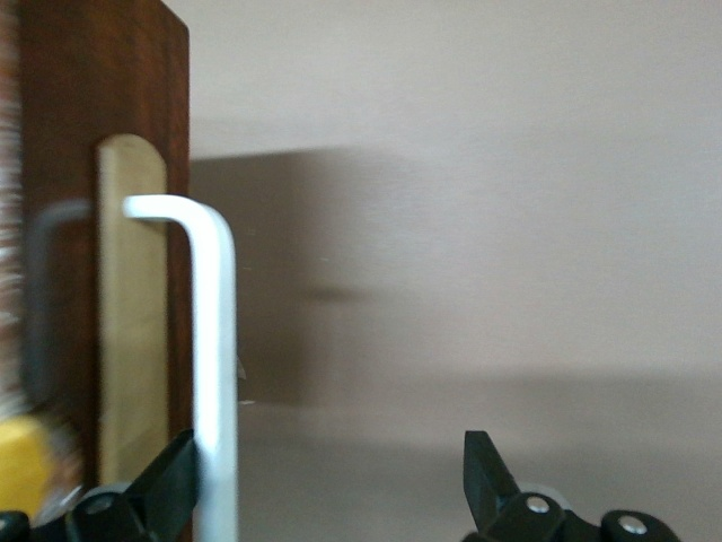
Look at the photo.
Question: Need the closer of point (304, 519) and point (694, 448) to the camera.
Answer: Point (694, 448).

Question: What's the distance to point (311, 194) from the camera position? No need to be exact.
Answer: Roughly 29 centimetres.

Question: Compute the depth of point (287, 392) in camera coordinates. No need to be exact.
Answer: Roughly 30 centimetres.

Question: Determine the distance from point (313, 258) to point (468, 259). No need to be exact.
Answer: Roughly 10 centimetres.

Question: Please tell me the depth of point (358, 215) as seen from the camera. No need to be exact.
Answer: Roughly 28 centimetres.

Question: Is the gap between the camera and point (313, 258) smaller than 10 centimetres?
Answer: No.

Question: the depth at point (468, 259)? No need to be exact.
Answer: Roughly 27 centimetres.

